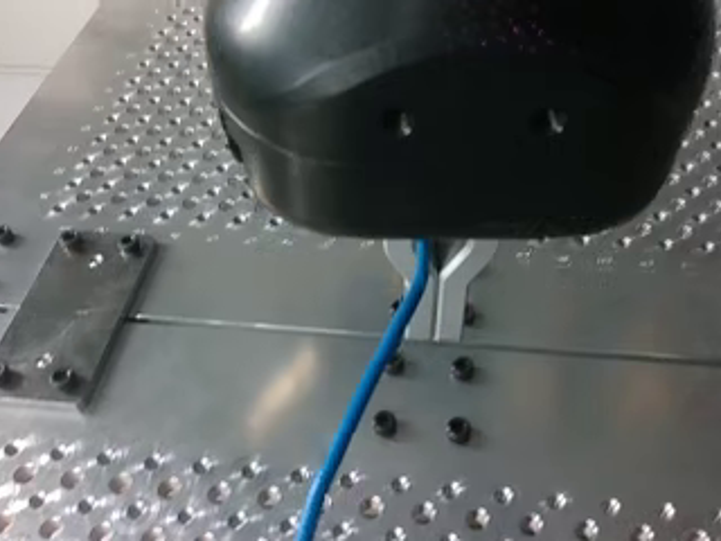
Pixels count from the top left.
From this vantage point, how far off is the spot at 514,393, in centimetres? 29.0
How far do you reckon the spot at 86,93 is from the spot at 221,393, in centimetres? 25.6
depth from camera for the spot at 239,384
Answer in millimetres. 301
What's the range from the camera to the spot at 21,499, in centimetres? 27.2
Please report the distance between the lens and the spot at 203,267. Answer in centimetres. 34.8
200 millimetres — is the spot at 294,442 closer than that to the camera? no
